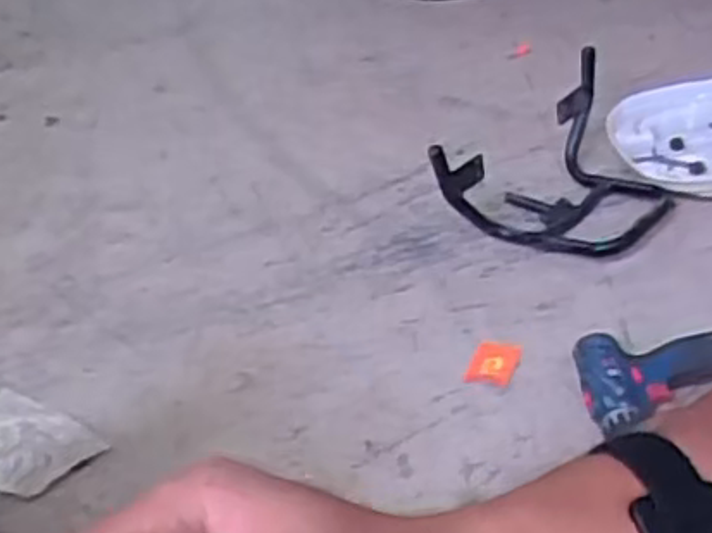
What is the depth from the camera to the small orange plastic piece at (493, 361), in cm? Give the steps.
Opposite edges: (468, 364), (519, 364)
Real size across the line of sight ≈ 5.7 cm
Size in the image = 519 - 468 = 51 px
Focal length ≈ 1030 px
Distance = focal length · real size / size in the image = 1030 · 5.7 / 51 = 115.1 cm
